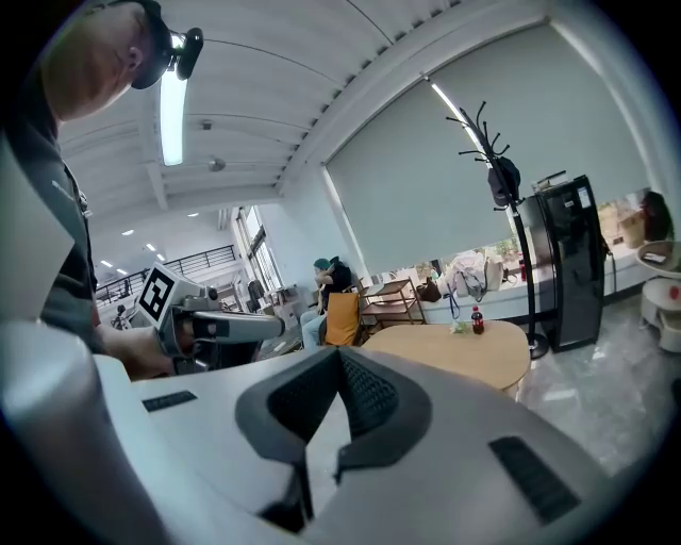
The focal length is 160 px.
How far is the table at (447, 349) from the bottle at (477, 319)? Close to 22.4 centimetres.
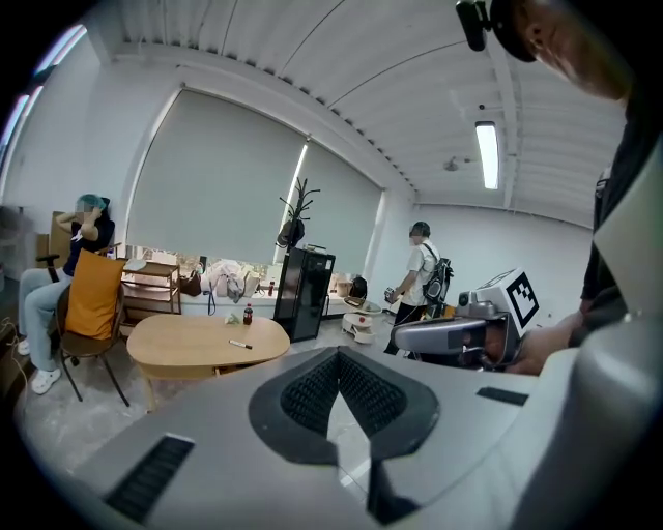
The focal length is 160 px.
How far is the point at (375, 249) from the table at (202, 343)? Close to 278.3 centimetres.
